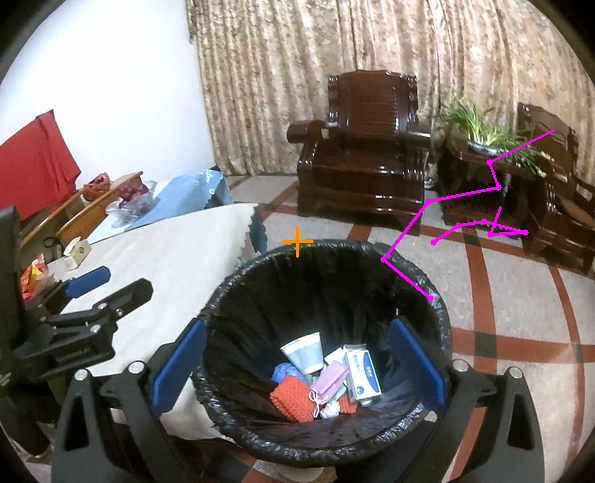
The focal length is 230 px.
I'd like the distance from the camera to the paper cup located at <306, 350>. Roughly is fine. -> 425mm
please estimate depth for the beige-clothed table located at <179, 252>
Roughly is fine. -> 501mm
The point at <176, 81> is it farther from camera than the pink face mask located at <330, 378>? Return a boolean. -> True
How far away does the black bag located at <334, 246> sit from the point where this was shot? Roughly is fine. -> 375mm
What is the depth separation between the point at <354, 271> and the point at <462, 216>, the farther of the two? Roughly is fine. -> 803mm
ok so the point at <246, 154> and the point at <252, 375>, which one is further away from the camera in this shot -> The point at <246, 154>
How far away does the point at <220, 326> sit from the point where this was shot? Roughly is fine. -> 316mm
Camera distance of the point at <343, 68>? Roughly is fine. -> 1387mm
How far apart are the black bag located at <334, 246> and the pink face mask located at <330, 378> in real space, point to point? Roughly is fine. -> 242mm
